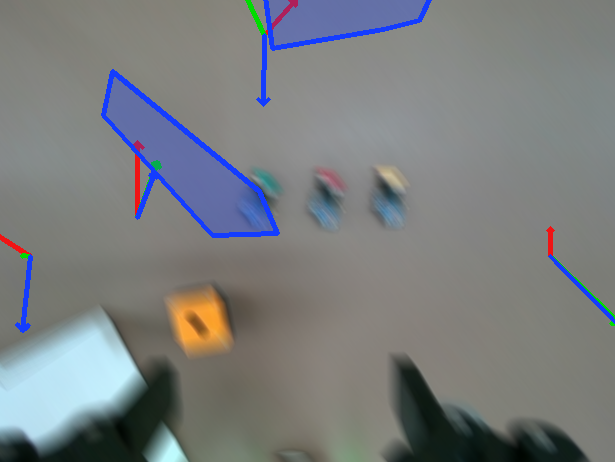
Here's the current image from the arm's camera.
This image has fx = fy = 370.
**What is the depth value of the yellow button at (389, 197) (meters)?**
0.613

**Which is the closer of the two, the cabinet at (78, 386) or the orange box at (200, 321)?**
cabinet

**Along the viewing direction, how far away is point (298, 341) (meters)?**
0.670

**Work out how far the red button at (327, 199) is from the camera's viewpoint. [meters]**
0.613

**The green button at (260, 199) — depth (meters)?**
0.620

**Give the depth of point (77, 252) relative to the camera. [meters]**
0.645

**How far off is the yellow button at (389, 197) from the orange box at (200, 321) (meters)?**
0.371

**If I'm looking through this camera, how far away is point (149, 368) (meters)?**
0.673

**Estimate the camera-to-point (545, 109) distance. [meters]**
0.619

